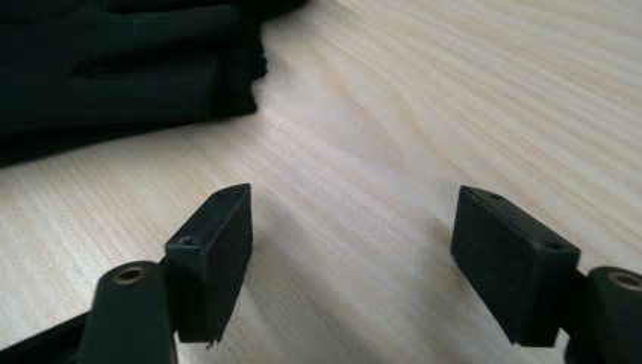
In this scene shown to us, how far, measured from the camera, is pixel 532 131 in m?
0.13

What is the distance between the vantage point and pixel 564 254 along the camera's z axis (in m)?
0.06

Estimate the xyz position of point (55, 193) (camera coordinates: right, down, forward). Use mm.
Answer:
(-94, 4, 116)

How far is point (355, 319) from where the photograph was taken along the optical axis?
0.322 feet

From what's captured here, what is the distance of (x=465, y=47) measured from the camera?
0.15m

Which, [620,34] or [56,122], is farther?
[620,34]

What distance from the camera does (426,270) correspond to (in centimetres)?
10.4

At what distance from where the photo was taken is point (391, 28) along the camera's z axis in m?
0.15

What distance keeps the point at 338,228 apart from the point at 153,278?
0.204 feet

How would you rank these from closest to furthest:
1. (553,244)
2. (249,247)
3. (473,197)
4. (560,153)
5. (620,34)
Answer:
(553,244) < (473,197) < (249,247) < (560,153) < (620,34)

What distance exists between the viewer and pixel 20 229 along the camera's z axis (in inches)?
4.34

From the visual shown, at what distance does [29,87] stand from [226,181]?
0.250ft

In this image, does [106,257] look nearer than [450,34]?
Yes

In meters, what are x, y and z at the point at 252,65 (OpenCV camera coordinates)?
(-0.029, -0.049, 0.141)

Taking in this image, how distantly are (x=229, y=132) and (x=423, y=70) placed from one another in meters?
0.09

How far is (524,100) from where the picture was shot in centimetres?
13.4

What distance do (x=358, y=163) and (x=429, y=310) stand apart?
0.177 ft

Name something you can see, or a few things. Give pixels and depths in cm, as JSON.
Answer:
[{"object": "glove", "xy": [120, 69], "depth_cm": 12.4}]
